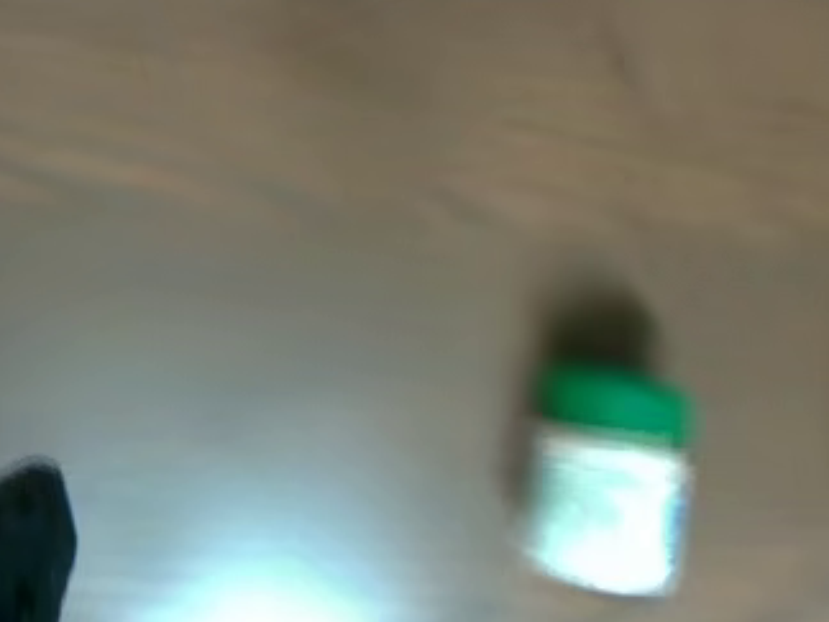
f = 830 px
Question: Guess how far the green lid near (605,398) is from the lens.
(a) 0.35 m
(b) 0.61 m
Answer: a

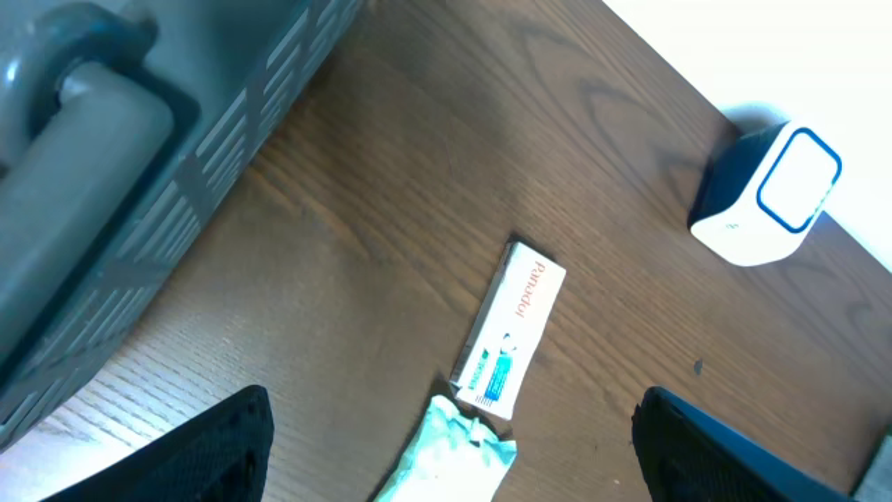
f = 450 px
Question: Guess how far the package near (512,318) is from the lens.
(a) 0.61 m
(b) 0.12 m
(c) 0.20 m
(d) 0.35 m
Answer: d

